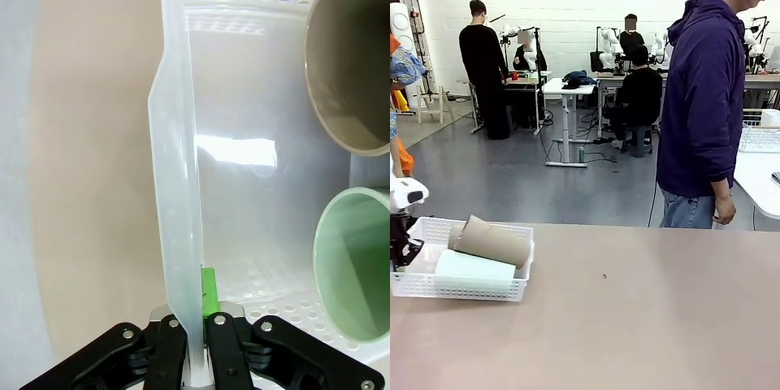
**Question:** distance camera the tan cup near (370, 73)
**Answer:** approx. 143 millimeters

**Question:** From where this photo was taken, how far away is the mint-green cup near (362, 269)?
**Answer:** approx. 166 millimeters

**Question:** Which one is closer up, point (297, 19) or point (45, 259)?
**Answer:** point (297, 19)

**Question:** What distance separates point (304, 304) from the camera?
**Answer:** approx. 198 millimeters

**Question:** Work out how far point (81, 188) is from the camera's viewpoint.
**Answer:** approx. 222 millimeters

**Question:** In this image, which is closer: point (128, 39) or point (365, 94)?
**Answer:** point (365, 94)

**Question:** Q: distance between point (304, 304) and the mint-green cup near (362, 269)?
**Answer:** approx. 53 millimeters

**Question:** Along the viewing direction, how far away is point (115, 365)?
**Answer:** approx. 87 millimeters

